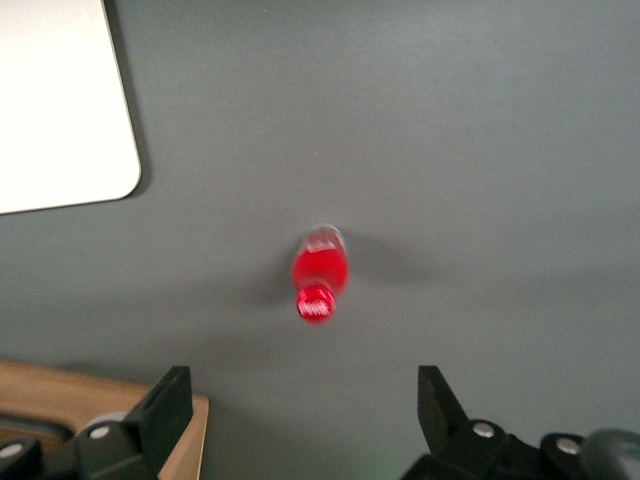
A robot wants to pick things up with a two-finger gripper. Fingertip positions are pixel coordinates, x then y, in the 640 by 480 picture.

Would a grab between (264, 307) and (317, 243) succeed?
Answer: No

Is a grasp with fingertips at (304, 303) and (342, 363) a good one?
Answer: No

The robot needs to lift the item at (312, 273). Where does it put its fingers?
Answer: [[283, 287], [348, 278]]

